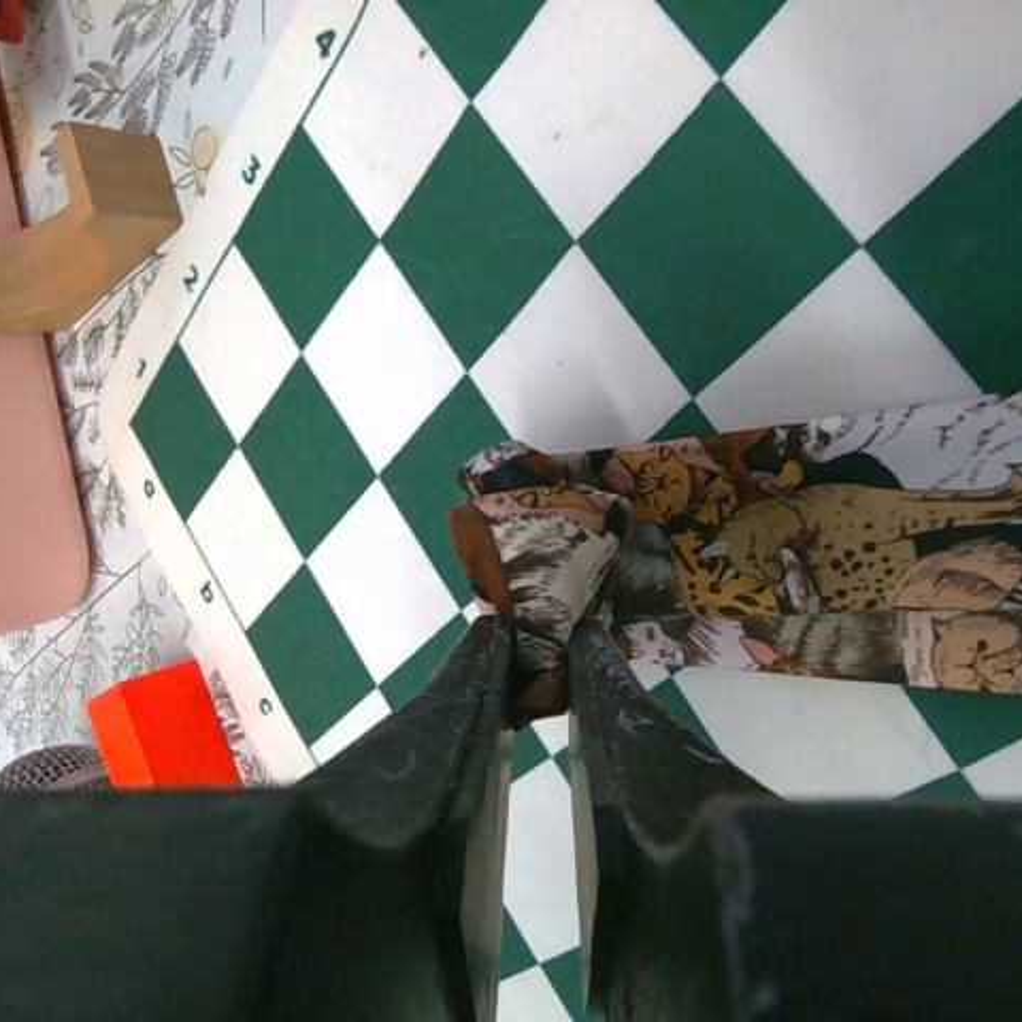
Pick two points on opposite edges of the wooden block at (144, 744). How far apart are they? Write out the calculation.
Real size ≈ 3.3 cm
Endpoints: (103, 757), (217, 722)
Size in the image = sqrt((217 - 103)^2 + (757 - 722)^2) = 119 px
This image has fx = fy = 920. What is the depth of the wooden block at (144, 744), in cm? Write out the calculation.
Distance from the camera = focal length * real size / size in the image = 920 * 3.3 / 119 = 25.5 cm
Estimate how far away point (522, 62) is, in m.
0.171
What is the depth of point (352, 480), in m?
0.218
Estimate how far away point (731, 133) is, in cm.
15.0
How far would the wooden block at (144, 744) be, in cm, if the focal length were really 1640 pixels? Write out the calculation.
Distance from the camera = focal length * real size / size in the image = 1640 * 3.3 / 119 = 45.5 cm
